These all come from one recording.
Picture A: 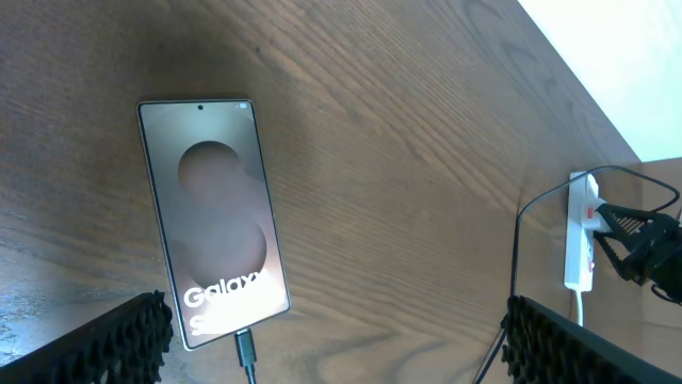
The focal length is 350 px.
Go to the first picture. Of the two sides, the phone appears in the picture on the left.
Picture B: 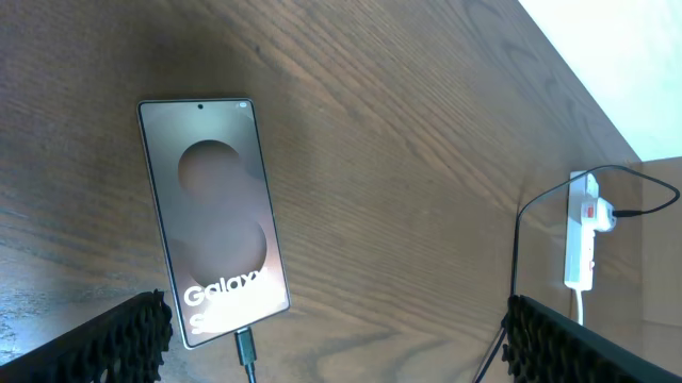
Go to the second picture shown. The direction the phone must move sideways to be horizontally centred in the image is right.
